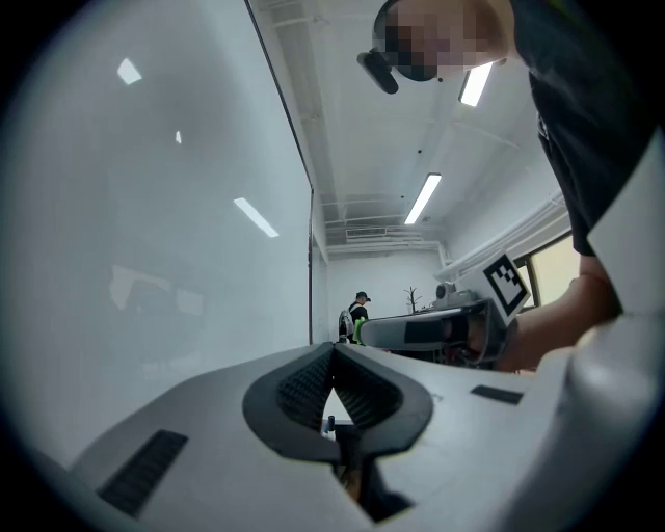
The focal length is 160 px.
point x=343, y=192 distance from lens (metres): 2.8
nearest pick (point x=269, y=137, point x=324, y=126): point x=269, y=137
point x=425, y=277 camera distance (metres): 3.6
point x=187, y=298 depth (metres): 0.1
viewer distance to point x=387, y=189 (metres): 2.8
camera-to-point x=441, y=222 distance (metres): 3.5
distance from point x=269, y=137 to point x=387, y=189 (metres): 3.1
